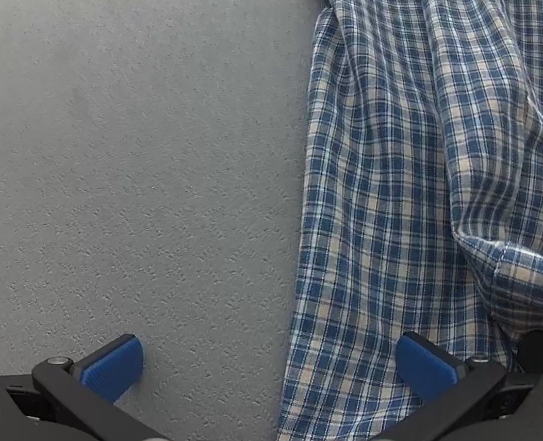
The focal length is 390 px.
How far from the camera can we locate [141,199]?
18.6 centimetres

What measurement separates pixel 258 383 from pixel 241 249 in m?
0.061

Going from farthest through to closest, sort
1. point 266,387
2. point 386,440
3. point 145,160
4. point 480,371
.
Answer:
point 145,160 > point 266,387 > point 480,371 > point 386,440

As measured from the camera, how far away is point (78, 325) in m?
0.162

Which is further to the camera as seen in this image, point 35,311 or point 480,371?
point 35,311

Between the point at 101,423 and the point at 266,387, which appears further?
the point at 266,387

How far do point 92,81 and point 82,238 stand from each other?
110 mm

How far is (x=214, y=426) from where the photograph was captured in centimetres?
14.7

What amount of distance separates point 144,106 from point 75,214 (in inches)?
2.92

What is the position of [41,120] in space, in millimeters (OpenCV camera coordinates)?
(-147, -66, 209)

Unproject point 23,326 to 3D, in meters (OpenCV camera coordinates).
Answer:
(-0.126, 0.052, 0.160)

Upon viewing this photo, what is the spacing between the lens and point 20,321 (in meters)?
0.161

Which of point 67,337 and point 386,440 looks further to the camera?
point 67,337

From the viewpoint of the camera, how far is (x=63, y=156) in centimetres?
19.8

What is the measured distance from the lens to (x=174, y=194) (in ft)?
0.613

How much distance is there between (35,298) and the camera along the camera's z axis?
0.545ft

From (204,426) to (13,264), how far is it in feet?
0.434

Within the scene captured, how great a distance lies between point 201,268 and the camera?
0.172 metres

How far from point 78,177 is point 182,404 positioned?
13.1cm

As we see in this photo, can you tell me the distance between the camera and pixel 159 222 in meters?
0.181

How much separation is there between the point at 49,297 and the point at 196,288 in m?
0.078

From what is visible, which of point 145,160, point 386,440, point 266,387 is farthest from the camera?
point 145,160

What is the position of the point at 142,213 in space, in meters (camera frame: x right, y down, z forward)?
(-0.064, -0.004, 0.183)
